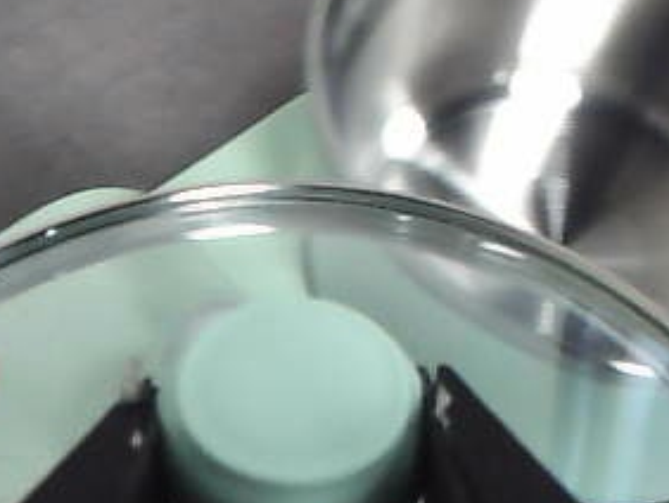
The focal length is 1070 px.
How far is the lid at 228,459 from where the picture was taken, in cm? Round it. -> It's about 11 centimetres away.
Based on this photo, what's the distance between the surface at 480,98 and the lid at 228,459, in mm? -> Straight line: 232 millimetres.
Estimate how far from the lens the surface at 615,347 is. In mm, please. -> The surface at 615,347 sits about 182 millimetres away.
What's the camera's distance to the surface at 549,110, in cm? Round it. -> Looks like 33 centimetres.
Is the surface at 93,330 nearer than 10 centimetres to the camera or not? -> no
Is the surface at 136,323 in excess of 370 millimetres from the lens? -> no
